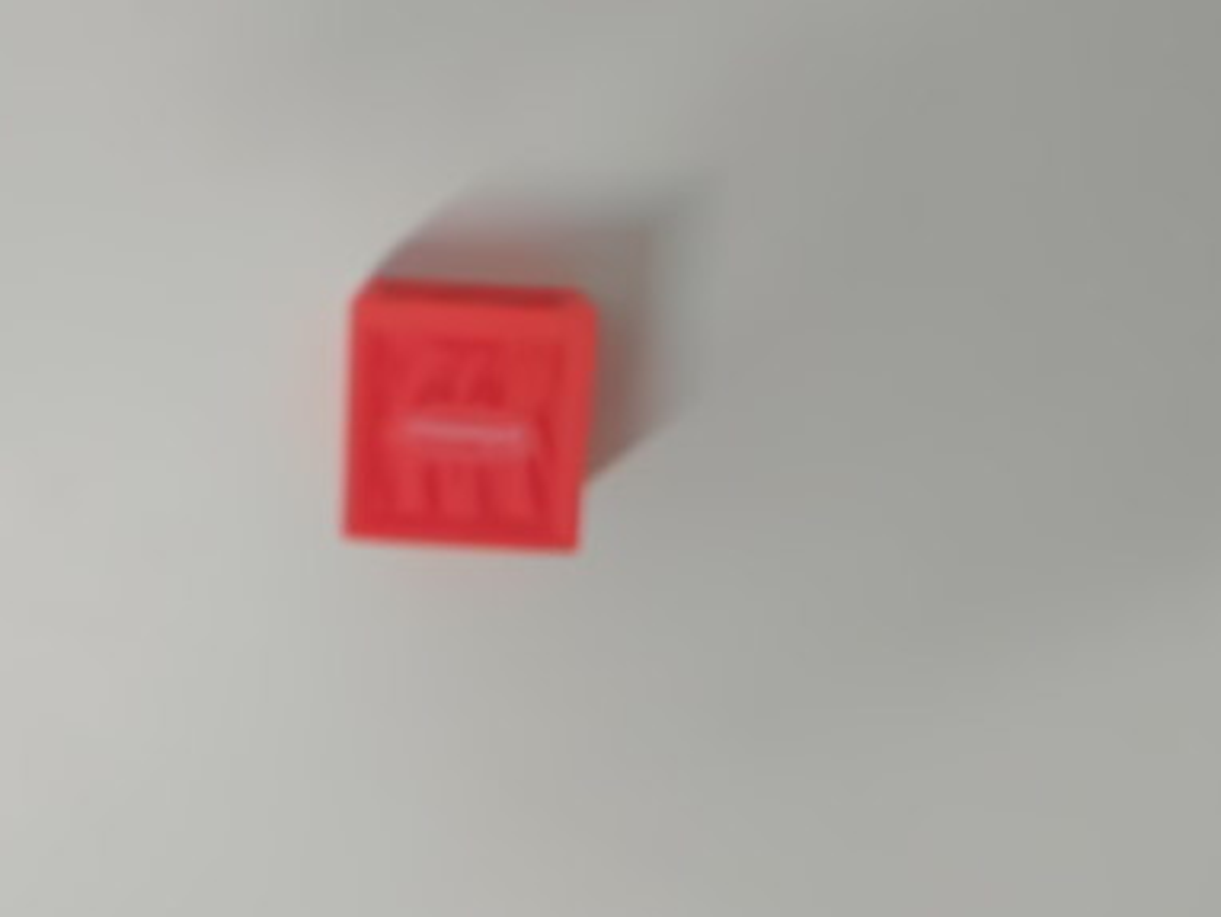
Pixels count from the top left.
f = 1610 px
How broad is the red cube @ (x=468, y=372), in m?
0.052 metres wide.

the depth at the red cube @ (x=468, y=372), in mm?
353 millimetres.

